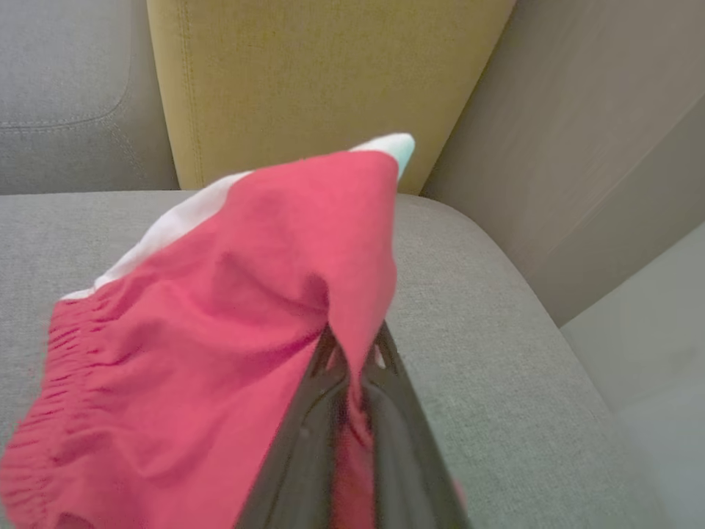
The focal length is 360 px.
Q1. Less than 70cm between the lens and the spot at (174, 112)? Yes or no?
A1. yes

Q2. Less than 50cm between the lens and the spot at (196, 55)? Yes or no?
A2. yes

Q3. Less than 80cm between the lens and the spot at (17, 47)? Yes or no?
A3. yes

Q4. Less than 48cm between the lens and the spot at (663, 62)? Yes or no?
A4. yes

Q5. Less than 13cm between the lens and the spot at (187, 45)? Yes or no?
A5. no

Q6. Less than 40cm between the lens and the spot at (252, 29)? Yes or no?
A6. yes

